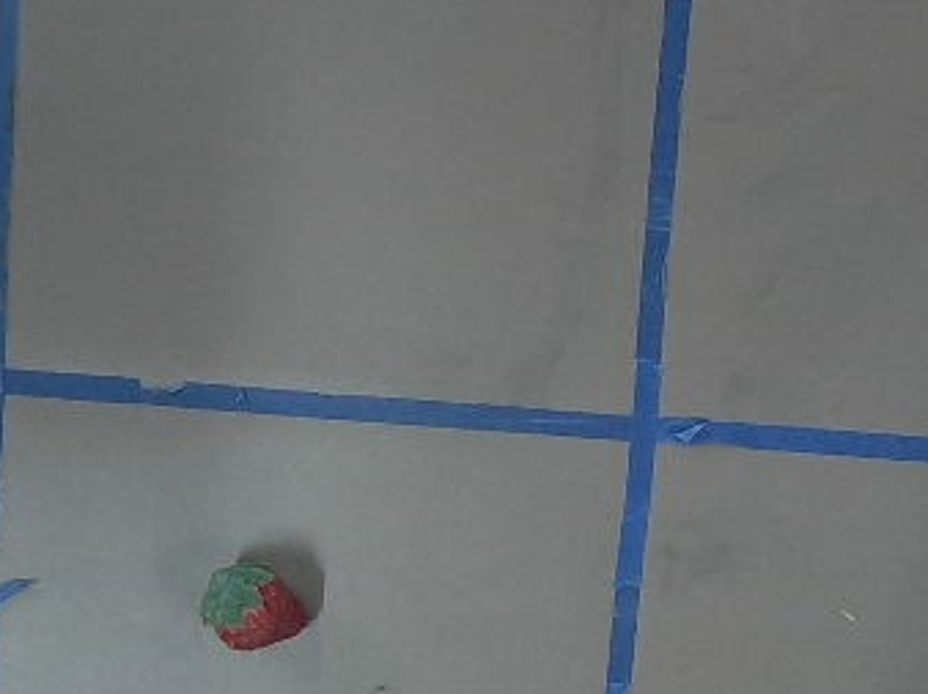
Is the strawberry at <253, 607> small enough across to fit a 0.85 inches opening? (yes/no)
No
